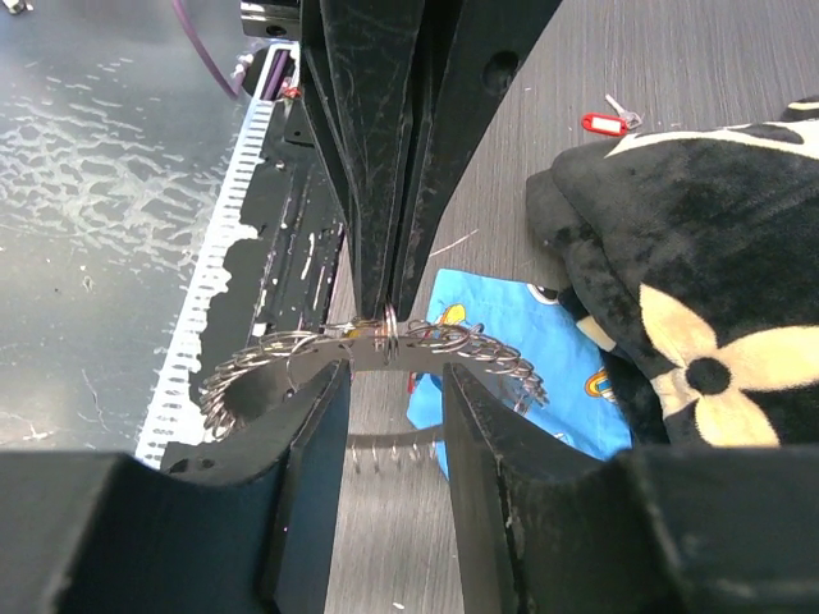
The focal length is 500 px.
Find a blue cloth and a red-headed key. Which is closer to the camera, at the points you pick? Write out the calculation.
Blue cloth: at (581, 415), depth ≈ 42.5 cm
Red-headed key: at (595, 122), depth ≈ 54.7 cm
Compare the depths: 42.5 < 54.7
Answer: blue cloth
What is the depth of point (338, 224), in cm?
49.2
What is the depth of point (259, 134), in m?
0.528
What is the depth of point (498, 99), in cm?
11.4
